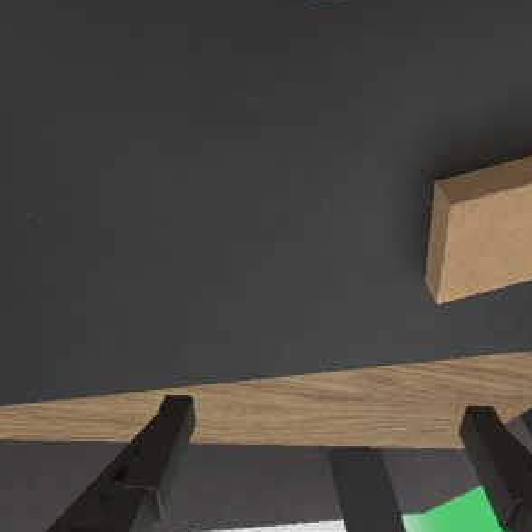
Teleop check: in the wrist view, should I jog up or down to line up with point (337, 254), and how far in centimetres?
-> 0.5 cm up
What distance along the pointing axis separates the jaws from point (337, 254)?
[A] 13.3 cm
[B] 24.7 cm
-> A
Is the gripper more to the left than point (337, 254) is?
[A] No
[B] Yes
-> B
